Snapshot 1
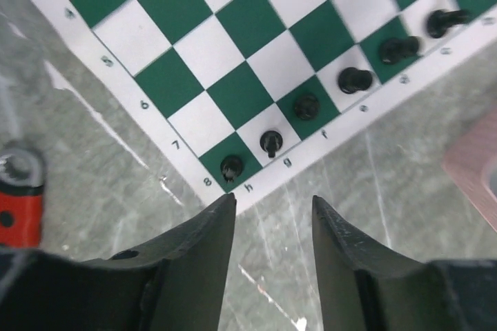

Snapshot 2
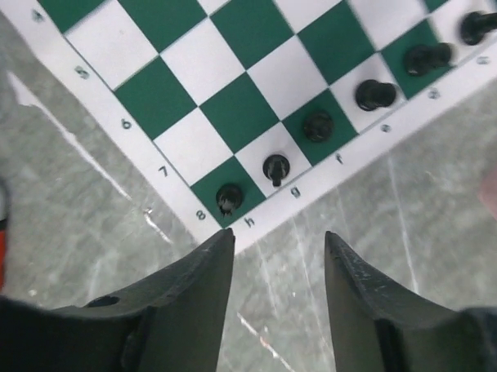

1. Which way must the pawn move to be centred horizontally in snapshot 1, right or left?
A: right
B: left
B
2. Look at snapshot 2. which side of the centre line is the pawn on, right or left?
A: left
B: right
B
